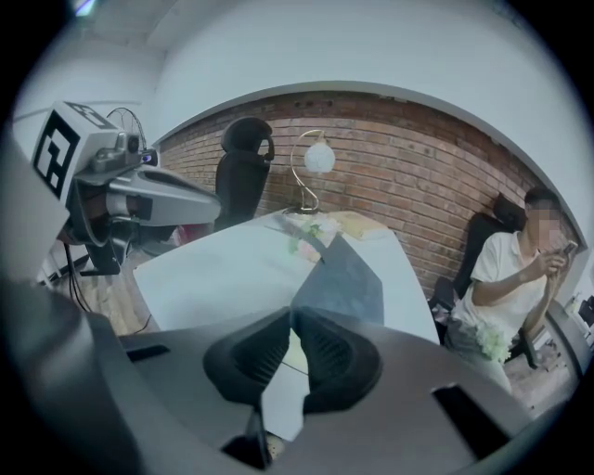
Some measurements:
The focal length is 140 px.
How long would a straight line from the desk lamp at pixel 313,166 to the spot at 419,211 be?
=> 23.4 in
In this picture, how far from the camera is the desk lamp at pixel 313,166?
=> 21.4 in
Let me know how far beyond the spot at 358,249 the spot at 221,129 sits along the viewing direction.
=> 17.6 in
